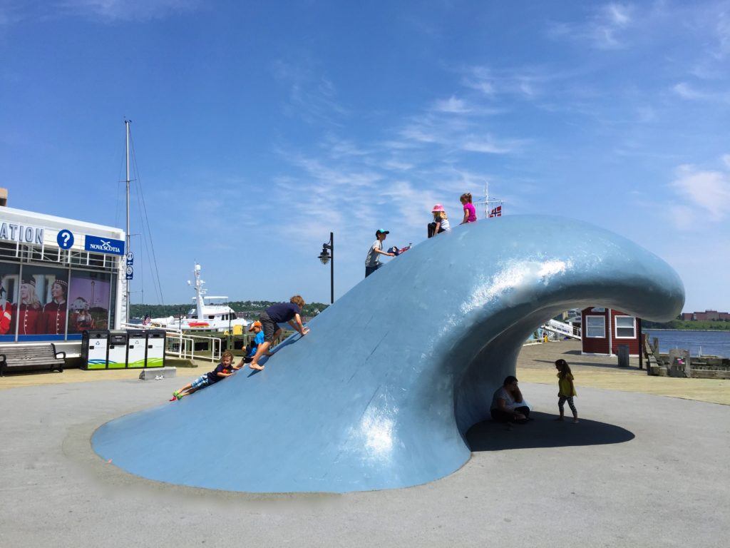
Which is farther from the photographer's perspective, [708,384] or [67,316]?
[67,316]

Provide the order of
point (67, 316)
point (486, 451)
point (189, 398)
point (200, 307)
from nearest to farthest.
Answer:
point (486, 451)
point (189, 398)
point (67, 316)
point (200, 307)

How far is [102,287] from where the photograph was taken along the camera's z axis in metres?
22.0

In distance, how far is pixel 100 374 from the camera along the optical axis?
18.2 m

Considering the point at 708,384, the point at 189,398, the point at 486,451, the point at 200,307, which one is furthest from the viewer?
the point at 200,307

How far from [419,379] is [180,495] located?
306 cm

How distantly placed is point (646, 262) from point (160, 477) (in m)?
7.10

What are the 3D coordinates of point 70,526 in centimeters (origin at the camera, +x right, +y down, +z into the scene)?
(-264, 227, 464)

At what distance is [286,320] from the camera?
7.99 m

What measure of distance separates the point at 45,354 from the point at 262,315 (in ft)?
46.8

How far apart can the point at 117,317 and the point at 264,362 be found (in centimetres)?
1661

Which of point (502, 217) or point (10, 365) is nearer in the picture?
point (502, 217)

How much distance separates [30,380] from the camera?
16.0 m

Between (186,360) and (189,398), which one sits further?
(186,360)

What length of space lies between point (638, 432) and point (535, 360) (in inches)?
762

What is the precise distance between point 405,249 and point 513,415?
3.66 m

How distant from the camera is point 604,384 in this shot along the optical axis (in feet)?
53.6

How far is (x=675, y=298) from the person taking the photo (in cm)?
781

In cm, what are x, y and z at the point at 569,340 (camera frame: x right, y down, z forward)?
(2313, 752, 5844)

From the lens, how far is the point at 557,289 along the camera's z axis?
6867 mm

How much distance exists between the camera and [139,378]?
16.9 m

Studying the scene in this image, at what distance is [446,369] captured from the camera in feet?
22.2

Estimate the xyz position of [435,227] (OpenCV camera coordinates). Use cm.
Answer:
(127, -83, 936)
